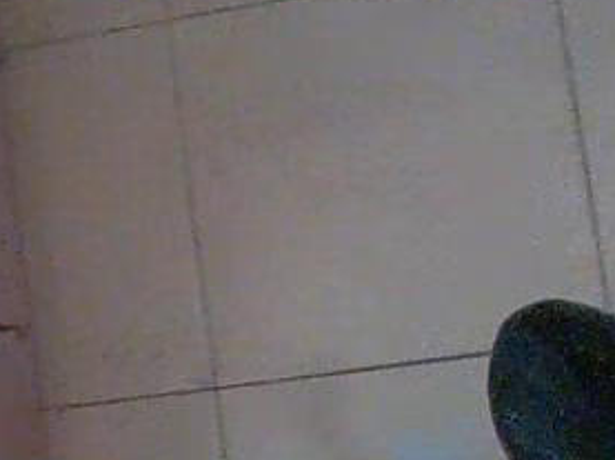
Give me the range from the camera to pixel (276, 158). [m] Looks like 0.696 meters.
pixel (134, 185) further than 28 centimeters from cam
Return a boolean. true
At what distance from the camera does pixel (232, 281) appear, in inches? The depth is 27.0 inches.
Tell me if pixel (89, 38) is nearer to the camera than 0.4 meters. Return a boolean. false
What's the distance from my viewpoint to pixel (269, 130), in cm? The depth is 70.0 centimeters.
